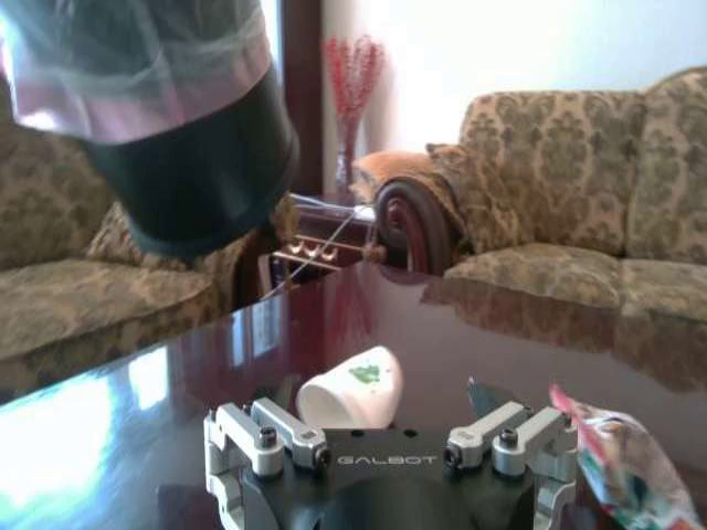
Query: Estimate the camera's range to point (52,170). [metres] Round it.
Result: 1.31 metres.
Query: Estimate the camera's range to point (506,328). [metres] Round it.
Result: 0.62 metres.
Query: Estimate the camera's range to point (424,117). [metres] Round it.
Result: 2.26 metres.
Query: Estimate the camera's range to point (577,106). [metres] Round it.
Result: 1.55 metres.
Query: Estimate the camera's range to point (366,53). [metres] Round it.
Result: 2.38 metres.
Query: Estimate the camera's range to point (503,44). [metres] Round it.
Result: 1.95 metres.
